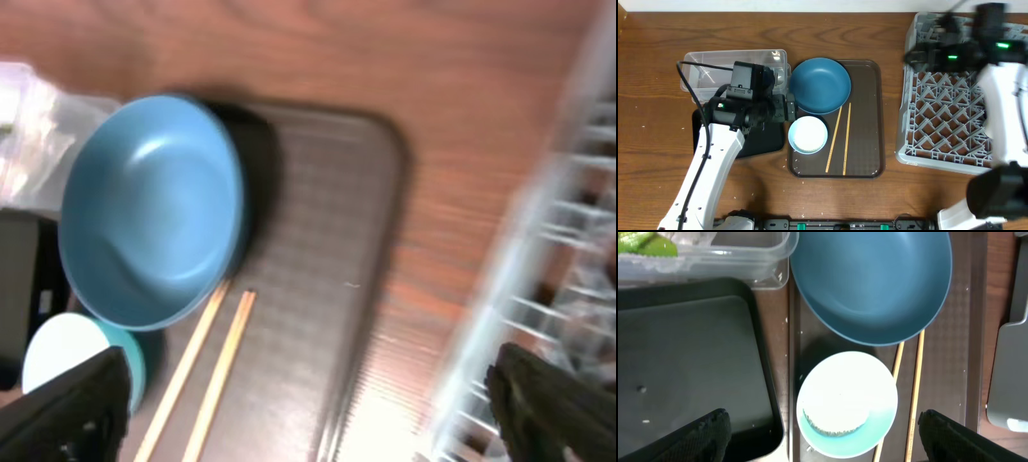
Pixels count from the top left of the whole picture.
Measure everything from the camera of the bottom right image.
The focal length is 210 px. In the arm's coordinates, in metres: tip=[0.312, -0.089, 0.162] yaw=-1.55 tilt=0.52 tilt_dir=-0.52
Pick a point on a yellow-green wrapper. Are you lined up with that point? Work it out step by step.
Yellow-green wrapper: pixel (650, 245)
Spot straight below the gripper: (784, 372)
Offset right in the image ≈ -0.092 m
Offset up in the image ≈ 0.095 m
Image right, in the arm's axes = (cos(yaw), sin(yaw)) = (cos(-1.55), sin(-1.55)) = (0.021, -1.000)
Image up, in the arm's axes = (-sin(yaw), cos(yaw)) = (1.000, 0.021)
Move = offset right × image right + offset up × image up = -0.092 × (0.021, -1.000) + 0.095 × (1.000, 0.021) = (0.093, 0.094) m
Target = tip + move = (0.312, -0.089) + (0.093, 0.094) = (0.405, 0.005) m
Length of the move = √(0.093² + 0.094²) = 0.132 m
Lined up (within 0.02 m)? 0.132 ≥ 0.02, so no
